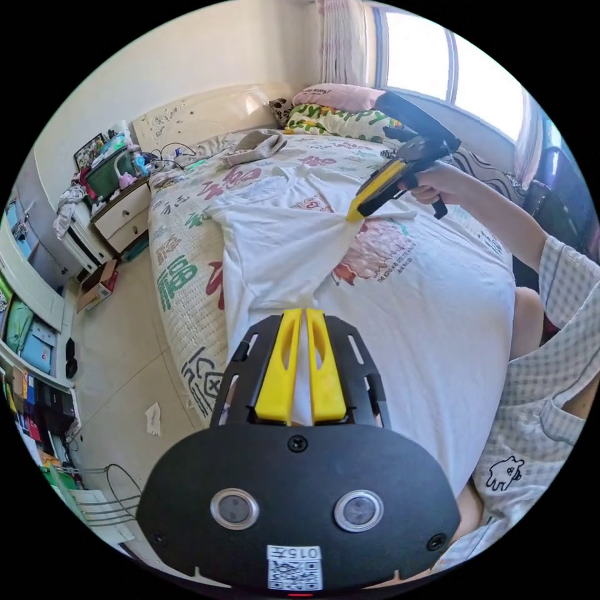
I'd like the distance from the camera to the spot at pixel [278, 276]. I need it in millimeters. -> approx. 239 millimeters
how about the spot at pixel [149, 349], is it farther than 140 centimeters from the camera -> nope
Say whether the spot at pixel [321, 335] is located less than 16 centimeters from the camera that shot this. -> yep
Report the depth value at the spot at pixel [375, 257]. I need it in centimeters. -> approx. 25.5 centimeters
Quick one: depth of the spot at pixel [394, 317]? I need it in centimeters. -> approx. 20.3 centimeters
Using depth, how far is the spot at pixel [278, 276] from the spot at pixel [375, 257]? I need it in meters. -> approx. 0.153 meters
